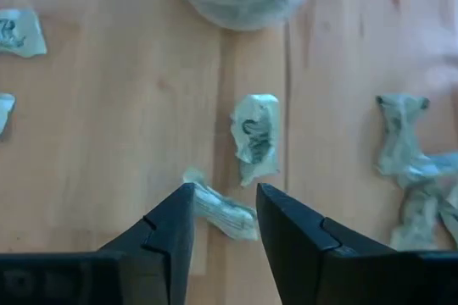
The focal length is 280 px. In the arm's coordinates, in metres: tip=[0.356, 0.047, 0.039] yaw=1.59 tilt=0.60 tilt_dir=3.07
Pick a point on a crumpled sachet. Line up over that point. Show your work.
Crumpled sachet: at (220, 210)
Going straight down, the gripper lands at: (219, 203)
Offset right in the picture ≈ 0.001 m
Offset up in the picture ≈ -0.004 m
Picture right, in the arm's axes = (cos(yaw), sin(yaw)) = (cos(1.59), sin(1.59)) = (-0.019, 1.000)
Picture up, in the arm's axes = (-sin(yaw), cos(yaw)) = (-1.000, -0.019)
Move = offset right × picture right + offset up × picture up = 0.001 × (-0.019, 1.000) + (-0.004) × (-1.000, -0.019) = (0.004, 0.001) m
New position = tip + move = (0.356, 0.047) + (0.004, 0.001) = (0.360, 0.048) m
Length of the move = √(0.004² + 0.001²) = 0.004 m
Lined up before the move (within 0.02 m)? 0.004 < 0.02, so yes
